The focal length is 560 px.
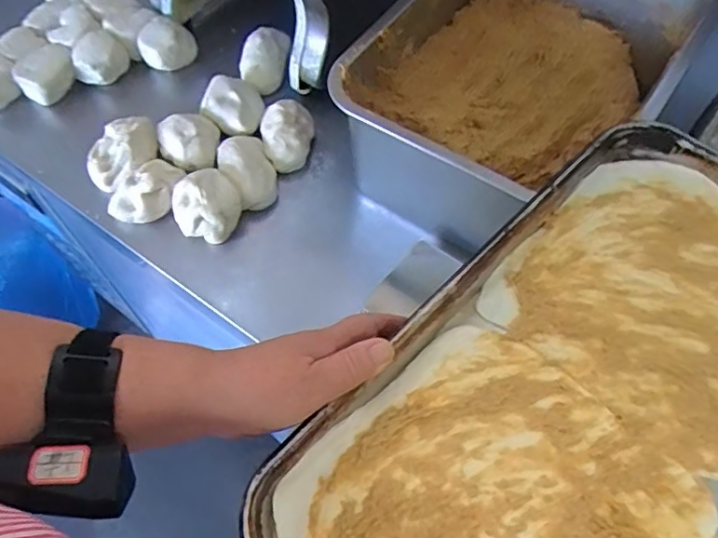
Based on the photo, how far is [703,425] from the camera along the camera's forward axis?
345 millimetres

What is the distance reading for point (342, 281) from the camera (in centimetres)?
65.1

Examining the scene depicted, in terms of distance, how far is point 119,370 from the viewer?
11.99 inches

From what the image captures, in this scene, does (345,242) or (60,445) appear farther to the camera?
(345,242)

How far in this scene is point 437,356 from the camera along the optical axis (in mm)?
365

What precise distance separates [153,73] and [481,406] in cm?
63.6

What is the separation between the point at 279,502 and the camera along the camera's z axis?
12.44 inches

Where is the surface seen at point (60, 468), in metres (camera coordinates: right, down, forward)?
(-0.153, 0.102, 0.277)

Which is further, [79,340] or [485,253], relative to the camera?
[485,253]

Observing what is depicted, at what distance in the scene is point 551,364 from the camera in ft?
1.18

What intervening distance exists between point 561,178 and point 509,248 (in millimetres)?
62

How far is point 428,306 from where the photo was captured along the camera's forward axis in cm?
36.0

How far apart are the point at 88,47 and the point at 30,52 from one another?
0.288 ft

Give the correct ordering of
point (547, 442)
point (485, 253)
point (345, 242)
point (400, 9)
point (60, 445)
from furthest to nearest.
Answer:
point (345, 242) > point (400, 9) > point (485, 253) > point (547, 442) > point (60, 445)

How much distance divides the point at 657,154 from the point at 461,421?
0.858 feet

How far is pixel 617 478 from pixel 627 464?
1.1cm

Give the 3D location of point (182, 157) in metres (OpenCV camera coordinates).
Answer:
(-0.204, -0.129, 0.640)

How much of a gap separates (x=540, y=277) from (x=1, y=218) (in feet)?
3.52

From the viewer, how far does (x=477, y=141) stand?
0.59 metres

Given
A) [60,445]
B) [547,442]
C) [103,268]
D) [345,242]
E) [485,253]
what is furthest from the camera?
[103,268]

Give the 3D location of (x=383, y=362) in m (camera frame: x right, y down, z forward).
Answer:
(0.014, 0.055, 0.337)

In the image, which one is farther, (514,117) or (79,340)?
(514,117)

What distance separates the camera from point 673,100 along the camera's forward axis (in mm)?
513
